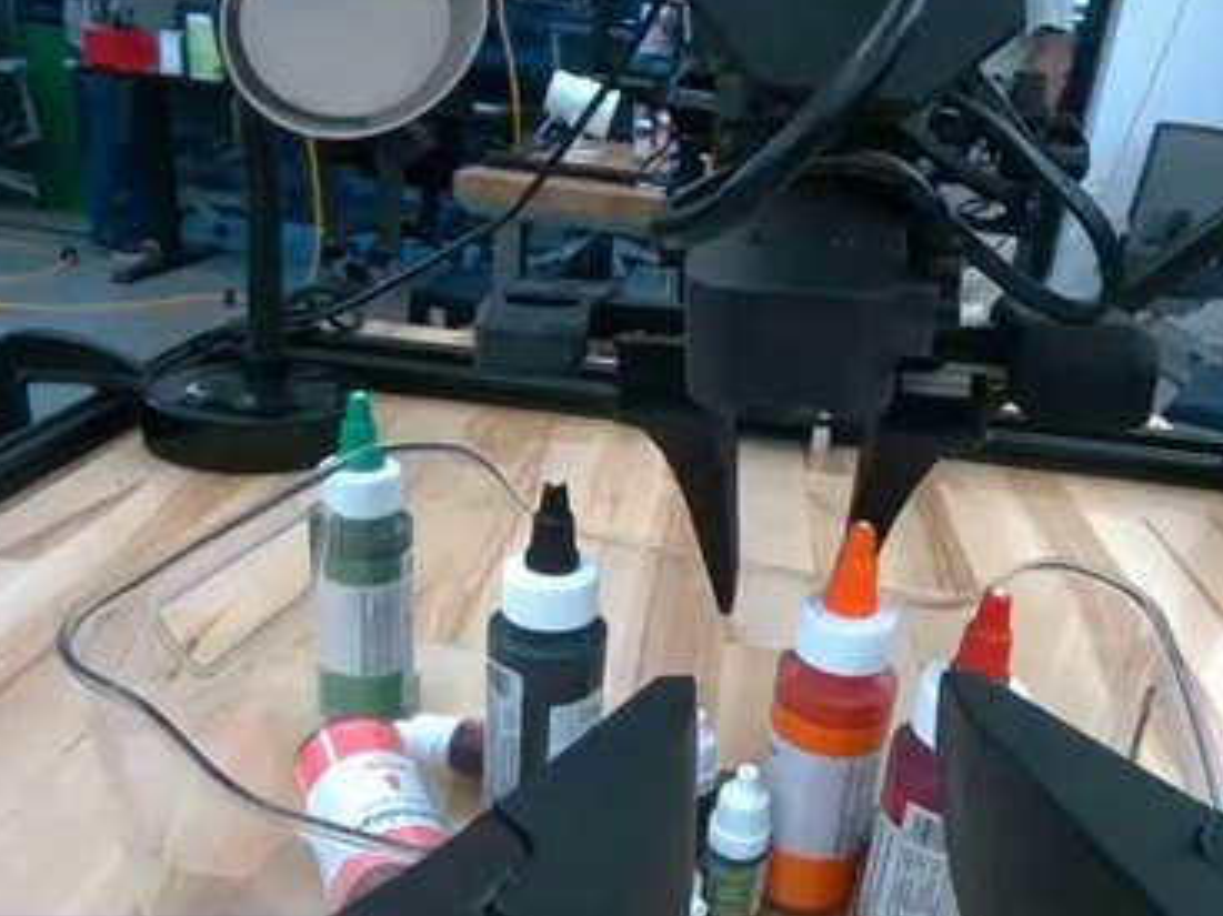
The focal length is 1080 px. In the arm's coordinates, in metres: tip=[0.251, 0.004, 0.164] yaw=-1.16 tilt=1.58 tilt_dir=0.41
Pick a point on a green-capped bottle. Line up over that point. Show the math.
Green-capped bottle: pixel (358, 564)
Going straight down, the gripper lands: below the picture
Gap right in the picture ≈ -0.127 m
Gap up in the picture ≈ 0.245 m
Picture right, in the arm's axes = (cos(yaw), sin(yaw)) = (cos(-1.16), sin(-1.16)) = (0.399, -0.917)
Picture up, in the arm's axes = (-sin(yaw), cos(yaw)) = (0.917, 0.399)
Move = gap right × picture right + gap up × picture up = -0.127 × (0.399, -0.917) + 0.245 × (0.917, 0.399) = (0.174, 0.214) m
Goal = tip + move = (0.251, 0.004) + (0.174, 0.214) = (0.425, 0.218) m
Distance to move = √(0.174² + 0.214²) = 0.276 m
Lined up before moving (within 0.02 m)? 0.276 ≥ 0.02, so no
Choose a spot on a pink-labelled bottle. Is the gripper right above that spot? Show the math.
Pink-labelled bottle: pixel (371, 804)
Going straight down, the gripper lands: below the picture
Gap right in the picture ≈ -0.097 m
Gap up in the picture ≈ 0.161 m
Picture right, in the arm's axes = (cos(yaw), sin(yaw)) = (cos(-1.16), sin(-1.16)) = (0.399, -0.917)
Picture up, in the arm's axes = (-sin(yaw), cos(yaw)) = (0.917, 0.399)
Move = gap right × picture right + gap up × picture up = -0.097 × (0.399, -0.917) + 0.161 × (0.917, 0.399) = (0.109, 0.153) m
Goal = tip + move = (0.251, 0.004) + (0.109, 0.153) = (0.360, 0.157) m
Distance to move = √(0.109² + 0.153²) = 0.188 m
Lined up (within 0.02 m)? 0.188 ≥ 0.02, so no
